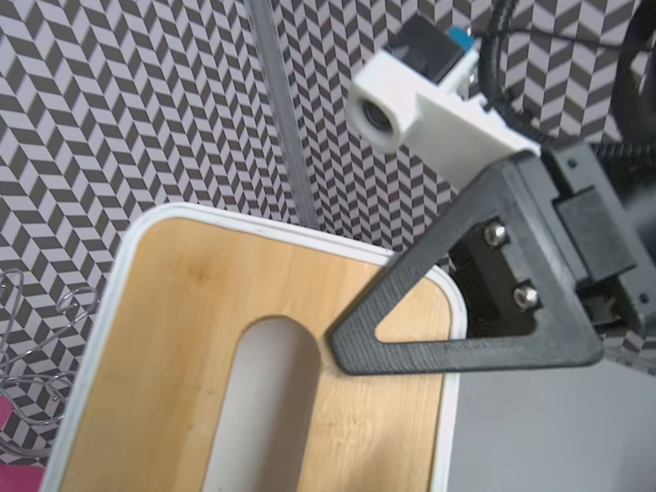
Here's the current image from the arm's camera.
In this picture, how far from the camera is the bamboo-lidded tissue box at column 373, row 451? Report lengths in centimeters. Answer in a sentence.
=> Seen from the camera, the bamboo-lidded tissue box at column 373, row 451 lies at a depth of 12.4 centimetres.
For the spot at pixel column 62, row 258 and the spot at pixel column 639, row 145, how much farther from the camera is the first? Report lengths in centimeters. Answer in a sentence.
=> Subtracting the depth of the spot at pixel column 639, row 145 from that of the spot at pixel column 62, row 258 gives 39.8 centimetres.
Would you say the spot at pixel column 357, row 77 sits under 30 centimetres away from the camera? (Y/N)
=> Y
